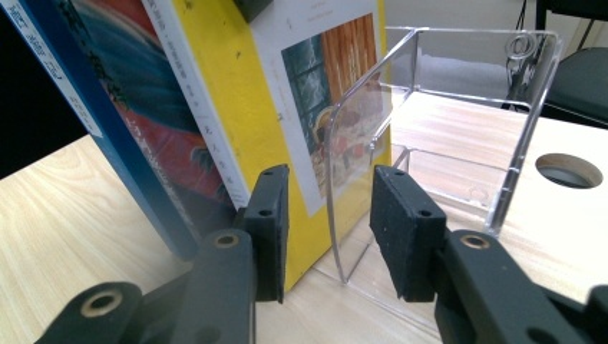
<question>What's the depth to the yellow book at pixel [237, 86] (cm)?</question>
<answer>15.2 cm</answer>
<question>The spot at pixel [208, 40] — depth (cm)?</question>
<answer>13.5 cm</answer>
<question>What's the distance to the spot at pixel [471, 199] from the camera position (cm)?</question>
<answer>27.5 cm</answer>
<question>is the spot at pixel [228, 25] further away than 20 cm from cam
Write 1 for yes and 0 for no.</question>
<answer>0</answer>
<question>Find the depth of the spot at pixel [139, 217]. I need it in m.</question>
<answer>0.315 m</answer>
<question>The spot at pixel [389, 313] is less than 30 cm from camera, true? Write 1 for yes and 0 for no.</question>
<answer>1</answer>
